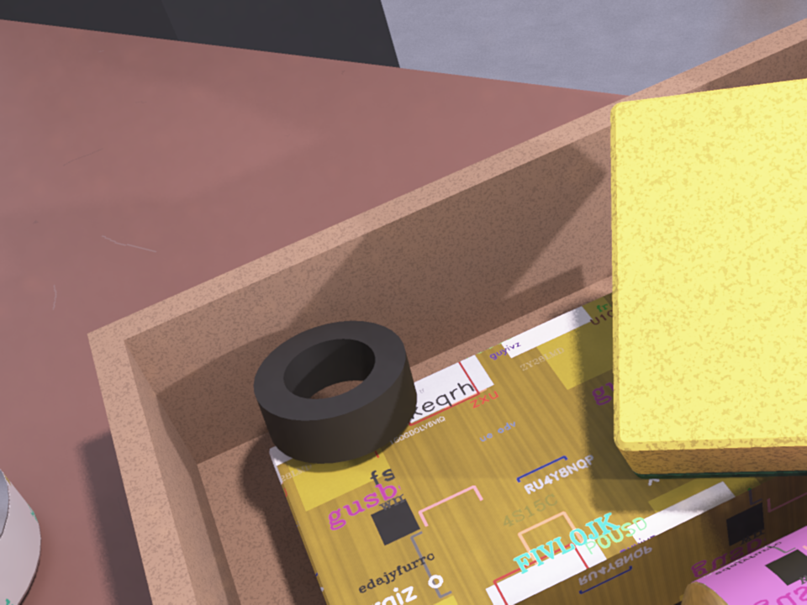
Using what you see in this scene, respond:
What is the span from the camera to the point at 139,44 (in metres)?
0.720

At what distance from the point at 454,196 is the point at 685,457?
0.459ft

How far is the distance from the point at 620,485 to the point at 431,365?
127 millimetres

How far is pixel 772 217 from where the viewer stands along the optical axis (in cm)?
32.8

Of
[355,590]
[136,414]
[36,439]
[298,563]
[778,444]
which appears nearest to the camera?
[778,444]

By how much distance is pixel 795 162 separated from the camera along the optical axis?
1.089 feet

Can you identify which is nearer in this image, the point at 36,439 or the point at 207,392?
the point at 207,392

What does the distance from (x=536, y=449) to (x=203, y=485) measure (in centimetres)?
14.4

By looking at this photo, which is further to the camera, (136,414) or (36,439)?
(36,439)

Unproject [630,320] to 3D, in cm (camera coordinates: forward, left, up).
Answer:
(33.1, -6.5, -0.5)

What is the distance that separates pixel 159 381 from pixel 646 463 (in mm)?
183

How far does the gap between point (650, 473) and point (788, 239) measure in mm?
79

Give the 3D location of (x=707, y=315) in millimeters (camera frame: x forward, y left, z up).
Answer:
(324, -85, -4)

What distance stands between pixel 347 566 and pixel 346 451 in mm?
40

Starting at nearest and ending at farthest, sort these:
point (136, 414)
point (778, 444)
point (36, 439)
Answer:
point (778, 444)
point (136, 414)
point (36, 439)

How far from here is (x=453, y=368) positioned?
405 millimetres

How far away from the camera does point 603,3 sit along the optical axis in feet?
7.659

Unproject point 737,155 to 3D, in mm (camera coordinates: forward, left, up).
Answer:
(339, -98, 43)

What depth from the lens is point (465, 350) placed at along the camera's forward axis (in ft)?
1.517

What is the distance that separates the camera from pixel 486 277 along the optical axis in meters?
0.448

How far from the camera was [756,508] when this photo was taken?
1.131ft

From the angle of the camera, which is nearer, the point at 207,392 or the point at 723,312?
the point at 723,312

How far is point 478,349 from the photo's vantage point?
1.513 feet
